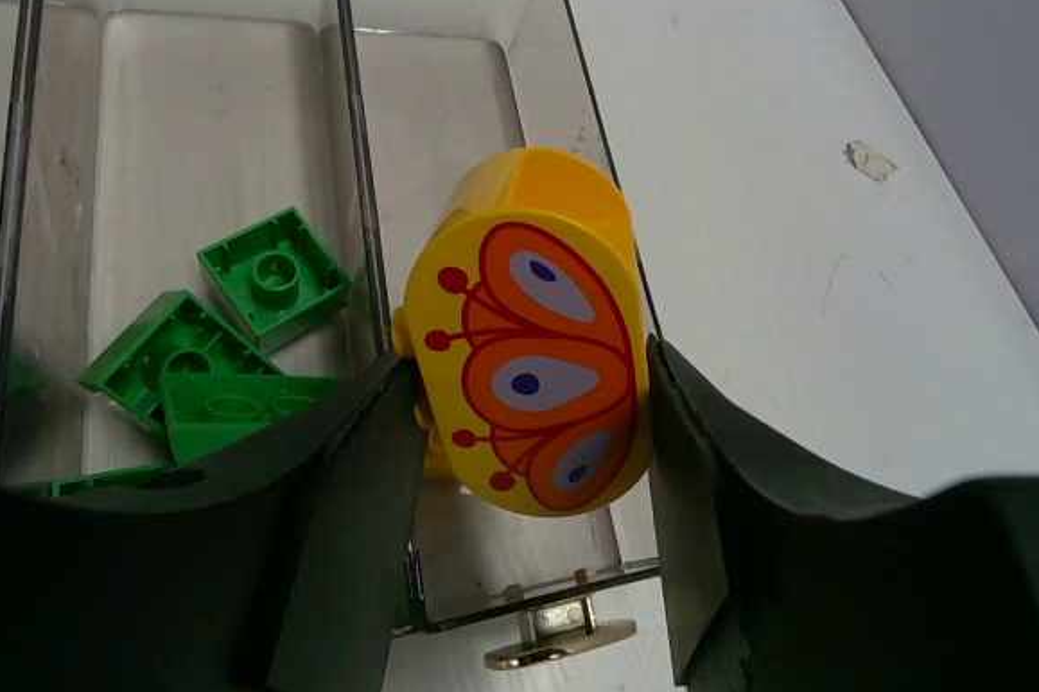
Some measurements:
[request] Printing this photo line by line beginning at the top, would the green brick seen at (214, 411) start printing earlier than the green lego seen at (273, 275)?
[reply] no
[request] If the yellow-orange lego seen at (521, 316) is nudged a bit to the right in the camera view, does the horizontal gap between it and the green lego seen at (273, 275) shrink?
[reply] no
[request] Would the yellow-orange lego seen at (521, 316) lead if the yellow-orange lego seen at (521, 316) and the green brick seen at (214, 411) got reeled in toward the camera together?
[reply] yes
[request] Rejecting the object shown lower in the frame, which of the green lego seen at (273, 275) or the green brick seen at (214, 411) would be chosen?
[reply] the green lego
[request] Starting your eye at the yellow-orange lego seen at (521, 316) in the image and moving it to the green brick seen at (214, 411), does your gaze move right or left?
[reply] left
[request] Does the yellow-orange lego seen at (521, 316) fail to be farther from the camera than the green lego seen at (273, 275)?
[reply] yes
